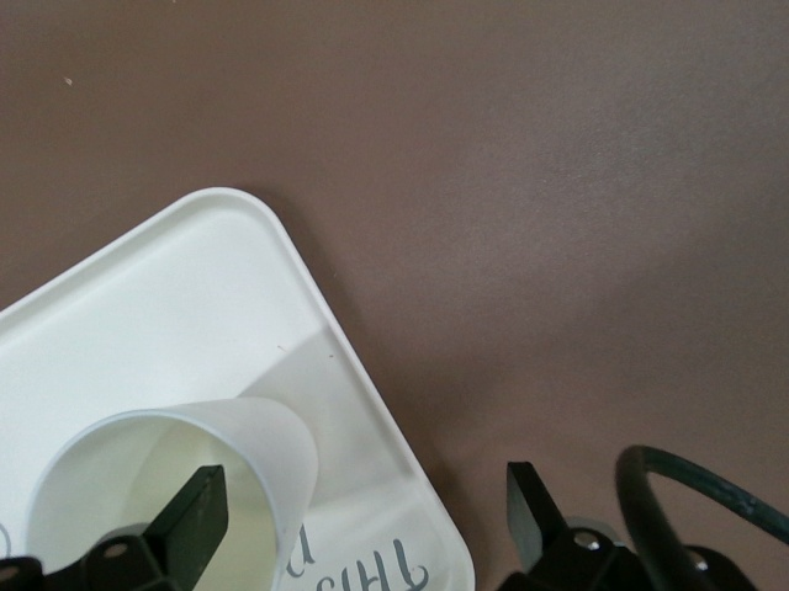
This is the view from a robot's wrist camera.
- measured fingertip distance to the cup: 8.7 centimetres
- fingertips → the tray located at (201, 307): 11.2 centimetres
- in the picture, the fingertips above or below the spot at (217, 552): above
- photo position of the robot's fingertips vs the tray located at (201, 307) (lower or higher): lower
